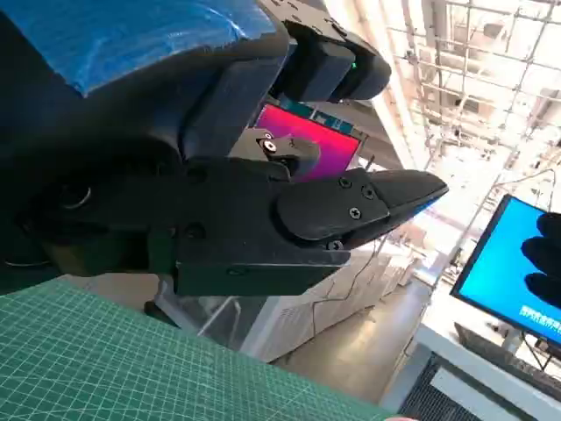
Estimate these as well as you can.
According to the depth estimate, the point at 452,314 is 1.289m from the camera.
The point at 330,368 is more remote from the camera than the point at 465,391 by 1.066m.
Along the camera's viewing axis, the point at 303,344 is 2.100m out.
